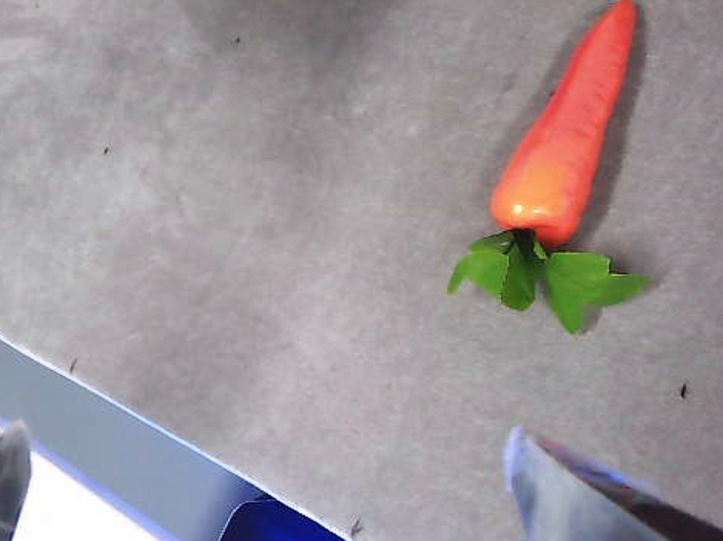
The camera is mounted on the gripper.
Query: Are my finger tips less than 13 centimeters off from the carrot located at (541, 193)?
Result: no
